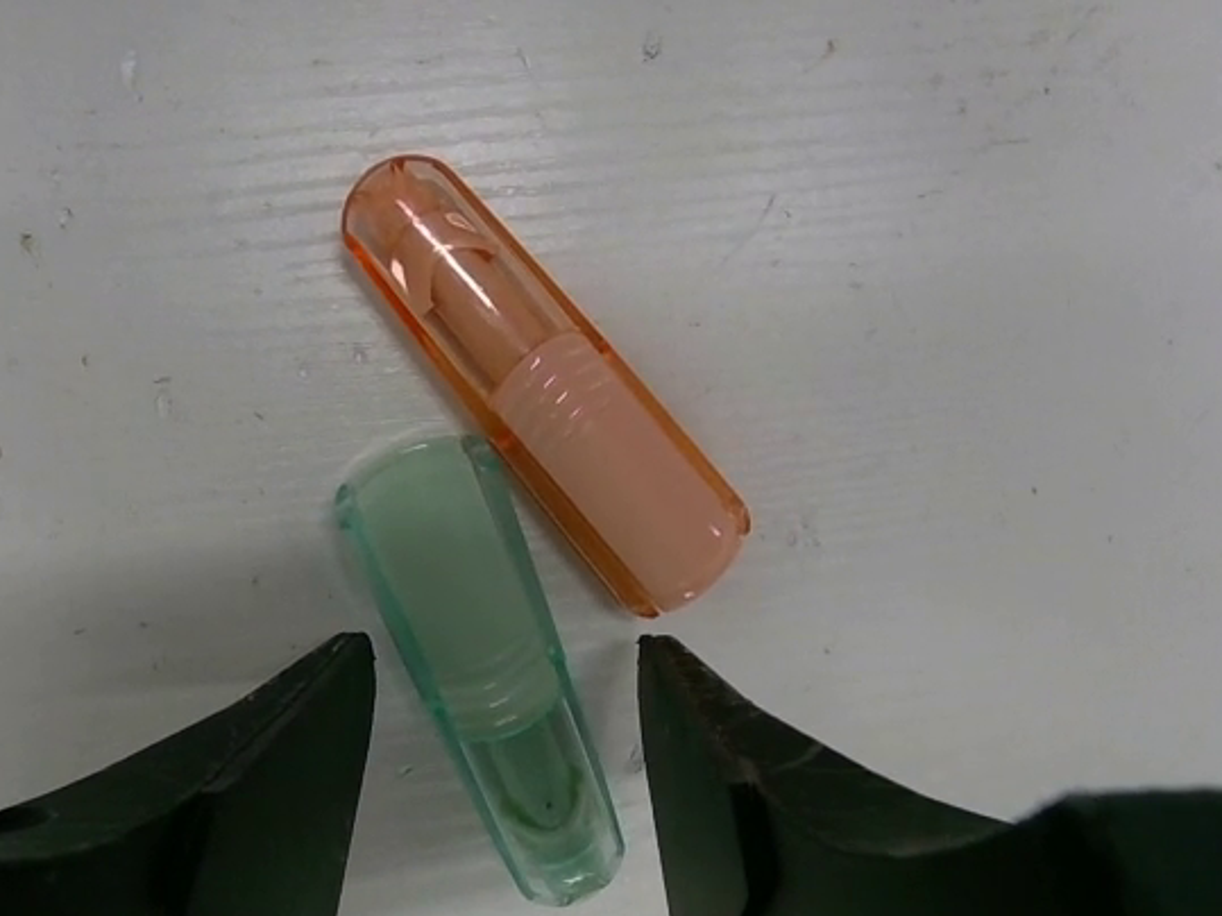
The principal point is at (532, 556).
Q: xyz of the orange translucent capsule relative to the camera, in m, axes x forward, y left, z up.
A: (0.144, -0.020, 0.006)
